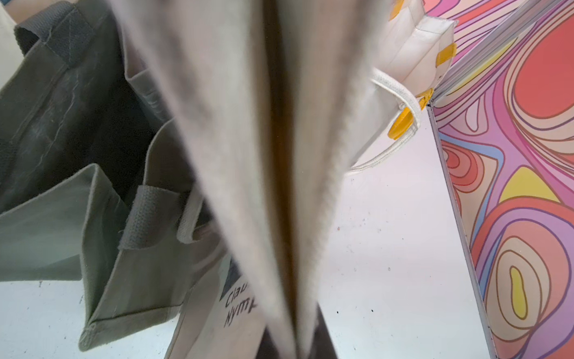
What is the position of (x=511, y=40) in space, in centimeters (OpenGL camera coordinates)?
(53.9, 31.3, -62.5)

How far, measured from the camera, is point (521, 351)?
22.51 inches

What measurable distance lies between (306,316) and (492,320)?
76.9 centimetres

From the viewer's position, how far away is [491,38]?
0.648 m

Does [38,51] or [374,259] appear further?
[374,259]

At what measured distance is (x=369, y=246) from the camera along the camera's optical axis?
0.558 meters

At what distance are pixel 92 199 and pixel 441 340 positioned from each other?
624 mm

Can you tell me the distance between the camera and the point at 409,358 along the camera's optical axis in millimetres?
510

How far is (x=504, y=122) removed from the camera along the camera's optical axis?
24.85 inches

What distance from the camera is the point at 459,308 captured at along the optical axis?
0.579 metres

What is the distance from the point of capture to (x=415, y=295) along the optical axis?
1.822ft

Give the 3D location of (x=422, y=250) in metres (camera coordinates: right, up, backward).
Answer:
(0.296, -0.142, -0.598)

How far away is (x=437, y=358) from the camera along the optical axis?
0.526m

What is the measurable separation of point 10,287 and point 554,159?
92.9 cm

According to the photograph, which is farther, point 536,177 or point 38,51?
point 536,177

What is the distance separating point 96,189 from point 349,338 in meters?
0.461

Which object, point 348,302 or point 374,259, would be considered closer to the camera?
point 348,302
